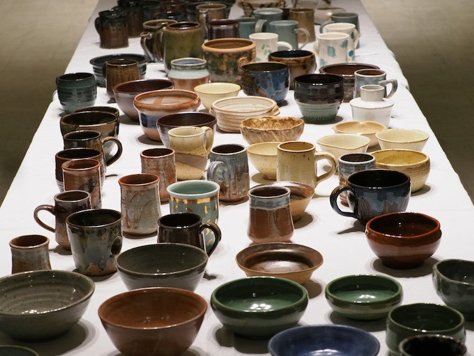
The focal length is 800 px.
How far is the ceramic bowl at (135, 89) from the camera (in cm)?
276.0
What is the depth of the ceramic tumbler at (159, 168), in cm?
199.4
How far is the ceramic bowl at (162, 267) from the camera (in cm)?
153.1
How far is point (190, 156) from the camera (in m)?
2.11
